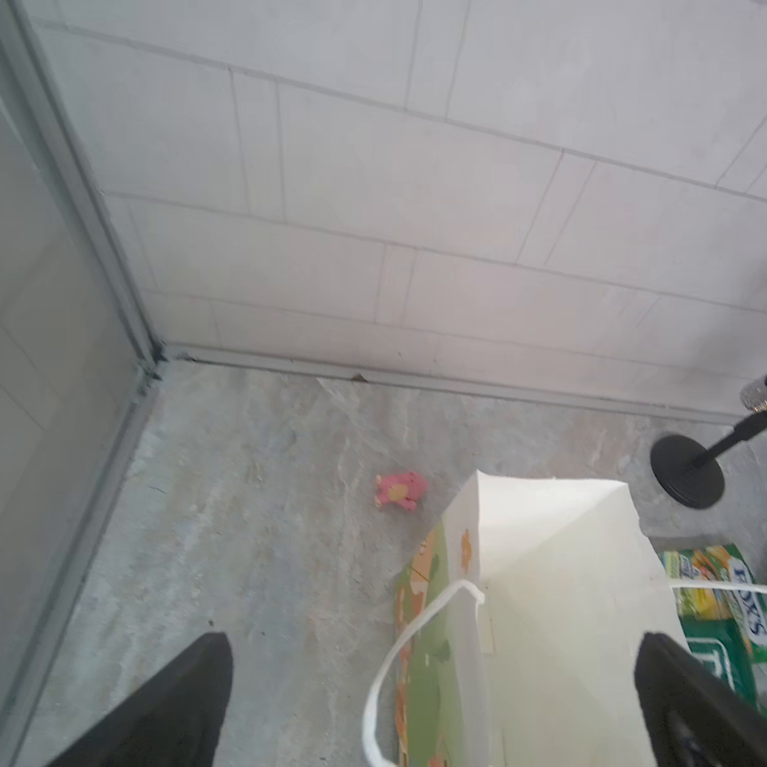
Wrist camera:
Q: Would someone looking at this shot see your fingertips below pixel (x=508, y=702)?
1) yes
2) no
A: 2)
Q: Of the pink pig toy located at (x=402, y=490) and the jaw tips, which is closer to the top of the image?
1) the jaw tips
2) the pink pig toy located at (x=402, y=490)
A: 2)
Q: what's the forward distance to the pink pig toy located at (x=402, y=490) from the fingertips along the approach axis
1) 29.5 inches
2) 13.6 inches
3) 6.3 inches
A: 2)
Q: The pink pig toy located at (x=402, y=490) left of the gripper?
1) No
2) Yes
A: 2)
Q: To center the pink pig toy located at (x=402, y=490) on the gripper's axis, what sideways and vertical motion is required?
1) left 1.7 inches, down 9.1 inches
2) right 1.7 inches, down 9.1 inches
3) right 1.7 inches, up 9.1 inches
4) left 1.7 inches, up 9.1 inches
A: 1)
